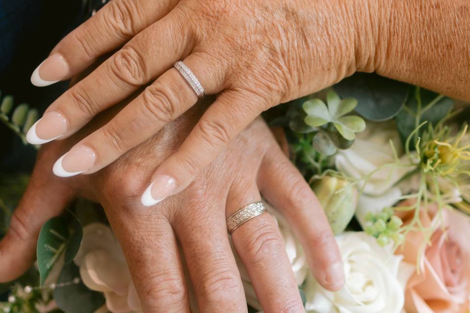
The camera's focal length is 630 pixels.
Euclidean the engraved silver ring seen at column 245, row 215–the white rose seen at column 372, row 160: 81 mm
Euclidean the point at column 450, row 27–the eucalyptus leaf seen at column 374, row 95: 56 mm
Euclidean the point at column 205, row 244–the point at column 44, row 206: 95 mm
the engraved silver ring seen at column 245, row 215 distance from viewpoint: 332 mm
